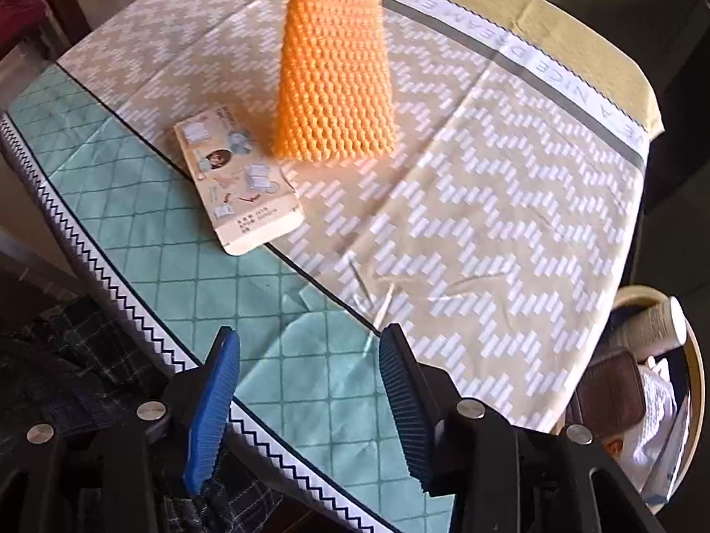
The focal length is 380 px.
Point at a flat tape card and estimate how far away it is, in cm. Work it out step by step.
Position in the image: (240, 184)
Endpoints: (199, 193), (275, 159)
Apparent span = sqrt((275 - 199)**2 + (193 - 159)**2) = 83 px
True span ~ 5.5 cm
Distance = focal length * true span / apparent span = 380 * 5.5 / 83 = 25.2 cm
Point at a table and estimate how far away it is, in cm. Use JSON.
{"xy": [494, 184], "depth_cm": 25.3}
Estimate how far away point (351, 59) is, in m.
0.215
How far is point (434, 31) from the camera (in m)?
0.325
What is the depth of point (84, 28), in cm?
128.7
